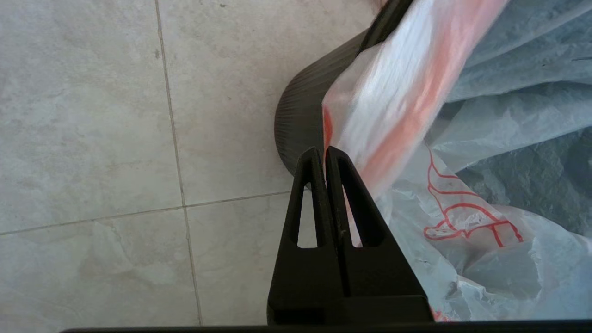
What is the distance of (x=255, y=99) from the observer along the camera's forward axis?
41.3cm

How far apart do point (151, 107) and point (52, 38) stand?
0.12 metres

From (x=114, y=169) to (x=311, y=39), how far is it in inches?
12.23

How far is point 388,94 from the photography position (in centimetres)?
12.3

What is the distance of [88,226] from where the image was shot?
1.218 feet

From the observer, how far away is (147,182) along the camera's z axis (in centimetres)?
38.6

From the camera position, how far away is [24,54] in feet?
1.05

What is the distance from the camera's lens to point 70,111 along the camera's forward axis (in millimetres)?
345

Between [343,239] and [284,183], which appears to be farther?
[284,183]

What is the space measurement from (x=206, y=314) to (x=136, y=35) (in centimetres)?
38.8

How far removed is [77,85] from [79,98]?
0.57 inches

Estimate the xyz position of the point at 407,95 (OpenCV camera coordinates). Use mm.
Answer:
(47, -31, 125)

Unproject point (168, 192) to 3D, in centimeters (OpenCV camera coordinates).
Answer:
(-16.8, 2.9, 39.7)

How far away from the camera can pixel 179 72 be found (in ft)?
1.23

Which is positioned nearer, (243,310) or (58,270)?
(58,270)

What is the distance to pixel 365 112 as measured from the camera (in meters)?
0.12
